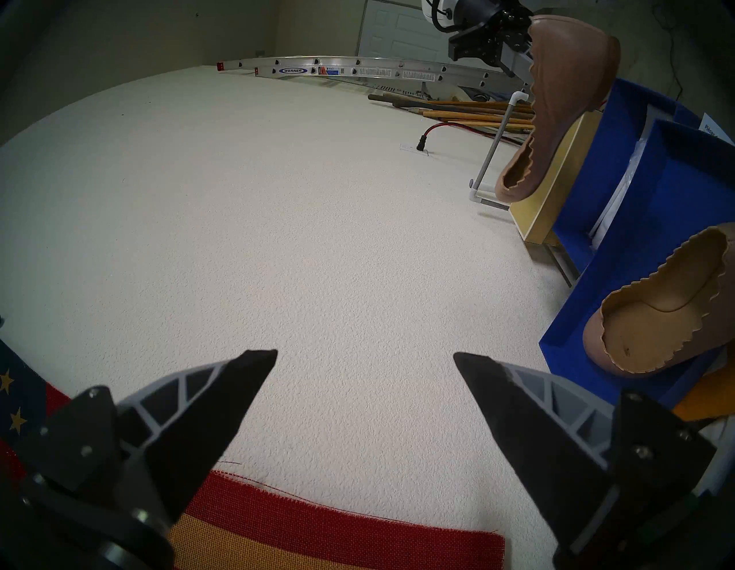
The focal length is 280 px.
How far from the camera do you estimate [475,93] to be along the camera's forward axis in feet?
7.46

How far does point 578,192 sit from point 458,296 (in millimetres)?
308

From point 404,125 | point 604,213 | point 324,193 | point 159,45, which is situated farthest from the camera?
point 159,45

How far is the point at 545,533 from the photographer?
0.745ft

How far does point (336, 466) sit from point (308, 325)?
0.579ft

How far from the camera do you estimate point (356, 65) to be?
5.932 ft

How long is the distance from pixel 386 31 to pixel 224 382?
15.139 feet

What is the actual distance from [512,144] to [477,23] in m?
1.65

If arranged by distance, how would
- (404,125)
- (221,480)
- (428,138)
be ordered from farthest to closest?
(404,125), (428,138), (221,480)

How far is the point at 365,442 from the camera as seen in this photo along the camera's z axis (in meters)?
0.28

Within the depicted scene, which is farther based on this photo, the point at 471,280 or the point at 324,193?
the point at 324,193

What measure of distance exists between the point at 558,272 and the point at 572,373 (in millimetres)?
381

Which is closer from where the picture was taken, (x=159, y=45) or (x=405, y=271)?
(x=405, y=271)

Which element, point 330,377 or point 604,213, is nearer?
point 330,377

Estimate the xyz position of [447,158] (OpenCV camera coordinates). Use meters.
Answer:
(0.329, -0.501, 1.087)

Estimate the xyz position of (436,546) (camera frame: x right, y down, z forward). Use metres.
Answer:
(0.062, 0.232, 0.207)

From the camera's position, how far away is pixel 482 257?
0.58m

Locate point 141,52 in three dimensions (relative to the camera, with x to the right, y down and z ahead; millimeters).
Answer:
(-1578, -1616, 1443)

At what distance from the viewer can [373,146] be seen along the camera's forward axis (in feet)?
3.33

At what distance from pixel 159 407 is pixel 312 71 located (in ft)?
7.89

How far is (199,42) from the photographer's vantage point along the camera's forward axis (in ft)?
6.54

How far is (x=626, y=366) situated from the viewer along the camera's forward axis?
0.709 feet

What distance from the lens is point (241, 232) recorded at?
49.6cm
